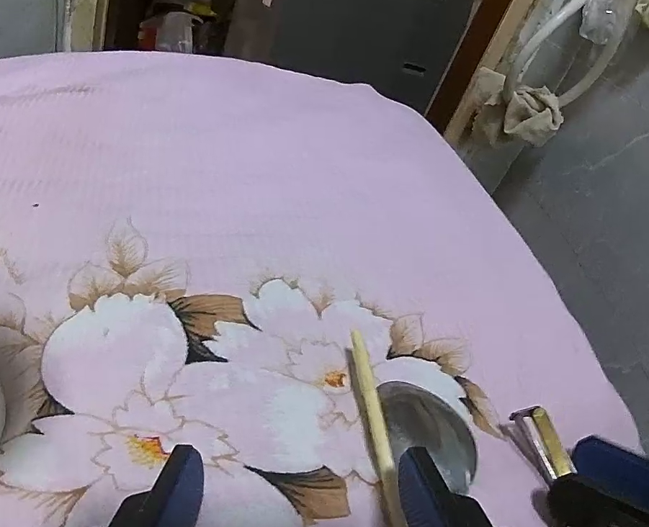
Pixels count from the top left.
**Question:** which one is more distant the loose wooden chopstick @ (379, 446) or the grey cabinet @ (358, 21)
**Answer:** I'd go with the grey cabinet.

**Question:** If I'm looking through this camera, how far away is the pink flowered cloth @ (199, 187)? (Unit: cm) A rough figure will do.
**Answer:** The pink flowered cloth @ (199, 187) sits about 22 cm away.

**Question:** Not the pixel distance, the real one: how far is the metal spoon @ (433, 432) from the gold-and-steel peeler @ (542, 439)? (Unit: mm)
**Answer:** Just about 47 mm.

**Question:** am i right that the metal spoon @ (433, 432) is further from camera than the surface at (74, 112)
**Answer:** No

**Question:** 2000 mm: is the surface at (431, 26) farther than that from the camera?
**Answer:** No

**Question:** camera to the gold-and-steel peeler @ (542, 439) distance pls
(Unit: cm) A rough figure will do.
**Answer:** About 15 cm from the camera.

